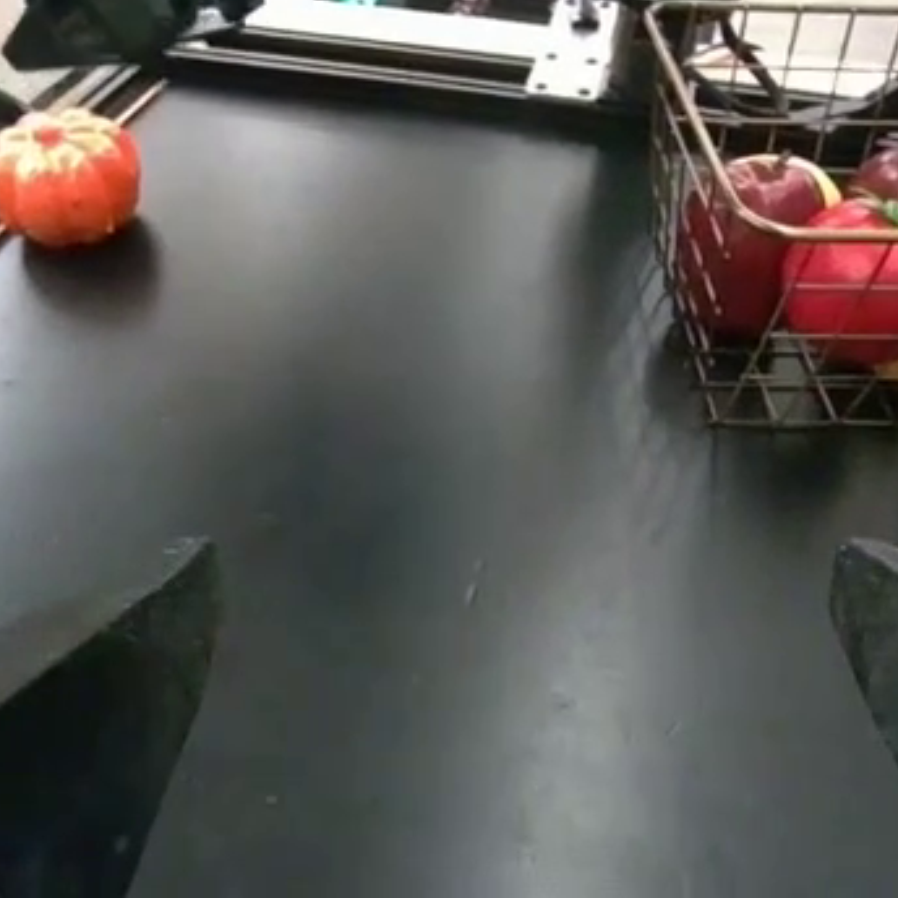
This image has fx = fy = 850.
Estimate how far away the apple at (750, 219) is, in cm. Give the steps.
Physical size ≈ 8.5 cm
Opposite edges: (695, 320), (786, 155)
Apparent size = √((786 − 695)² + (320 − 155)²) = 188 px
Depth = focal length × physical size / apparent size = 850 × 8.5 / 188 = 38.4 cm
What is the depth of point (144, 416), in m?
0.389
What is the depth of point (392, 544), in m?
0.342
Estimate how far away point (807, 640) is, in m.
0.315
